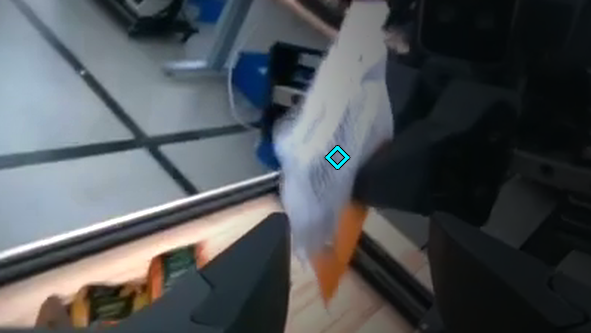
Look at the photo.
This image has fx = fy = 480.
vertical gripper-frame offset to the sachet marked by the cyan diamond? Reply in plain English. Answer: Jog 1 cm up.
